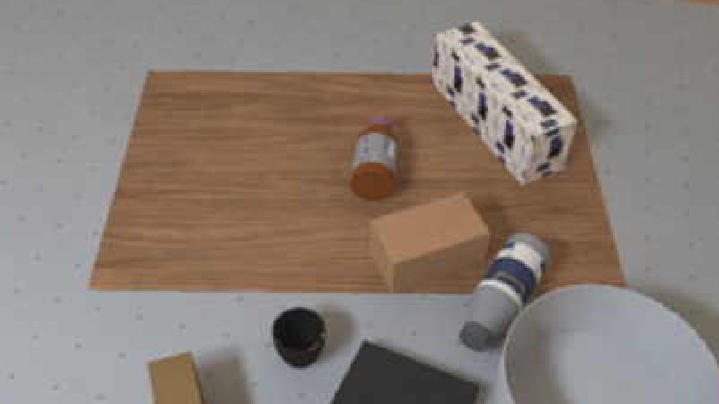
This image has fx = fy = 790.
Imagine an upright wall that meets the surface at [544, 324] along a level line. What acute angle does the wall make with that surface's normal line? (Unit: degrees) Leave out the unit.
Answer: 87
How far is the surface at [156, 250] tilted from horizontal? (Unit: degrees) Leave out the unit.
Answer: 0
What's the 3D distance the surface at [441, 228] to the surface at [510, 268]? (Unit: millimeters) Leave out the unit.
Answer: 81
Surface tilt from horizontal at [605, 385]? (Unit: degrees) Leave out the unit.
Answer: 0
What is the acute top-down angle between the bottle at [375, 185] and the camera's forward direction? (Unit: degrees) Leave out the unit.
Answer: 5
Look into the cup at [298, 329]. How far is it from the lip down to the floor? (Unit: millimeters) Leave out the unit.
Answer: 43
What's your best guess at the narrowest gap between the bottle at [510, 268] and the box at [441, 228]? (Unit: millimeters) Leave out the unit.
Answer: 14
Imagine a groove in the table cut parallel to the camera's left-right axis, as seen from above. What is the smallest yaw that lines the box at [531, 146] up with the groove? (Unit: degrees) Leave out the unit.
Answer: 63
